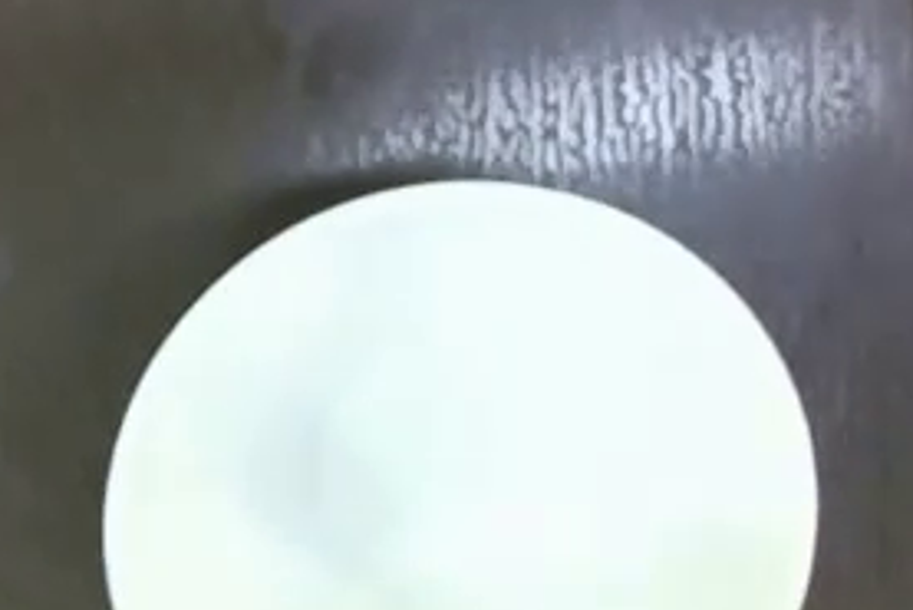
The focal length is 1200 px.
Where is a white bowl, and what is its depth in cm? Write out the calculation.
Pixel: (463, 479)
Edge pixels: (107, 519), (815, 519)
Span in pixels = 815 - 107 = 708 px
Actual span ≈ 10.8 cm
Depth = focal length · actual span / span in pixels = 1200 · 10.8 / 708 = 18.3 cm
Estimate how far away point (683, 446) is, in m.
0.172
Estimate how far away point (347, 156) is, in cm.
21.1
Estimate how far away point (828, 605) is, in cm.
24.2
